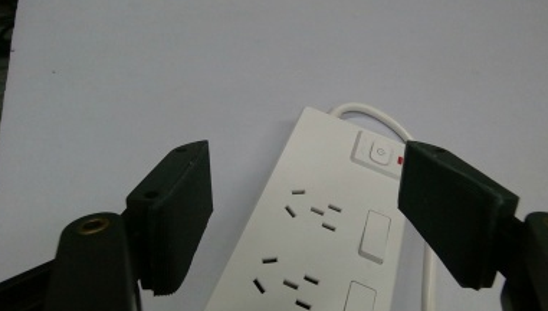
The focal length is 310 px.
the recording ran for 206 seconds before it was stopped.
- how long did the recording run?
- it ran for 206 seconds.
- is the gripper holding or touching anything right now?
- no, nothing between the jaws
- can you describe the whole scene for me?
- a white power strip with sockets and switches lies at an angle on a plain, pale surface, with its white cord curving off to the right. two dark gripper jaws reach in from the left and right sides, open.
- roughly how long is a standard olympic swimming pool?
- about 50 metres
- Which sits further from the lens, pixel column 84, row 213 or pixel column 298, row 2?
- Pixel column 298, row 2 is further.
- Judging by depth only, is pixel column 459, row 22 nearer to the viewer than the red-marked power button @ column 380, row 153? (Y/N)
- N.
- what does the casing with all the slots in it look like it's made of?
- it looks like it's made of hard, smooth plastic.
